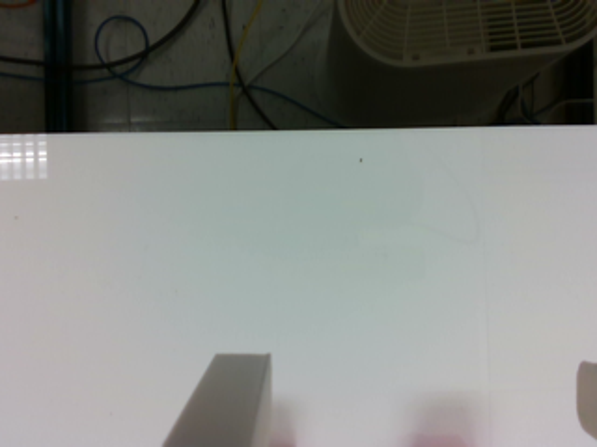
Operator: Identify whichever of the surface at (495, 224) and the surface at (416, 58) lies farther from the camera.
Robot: The surface at (416, 58) is more distant.
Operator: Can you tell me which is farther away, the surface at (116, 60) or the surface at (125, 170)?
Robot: The more distant is the surface at (116, 60).
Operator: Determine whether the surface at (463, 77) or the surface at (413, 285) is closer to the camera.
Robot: It looks like the surface at (413, 285) is nearer.
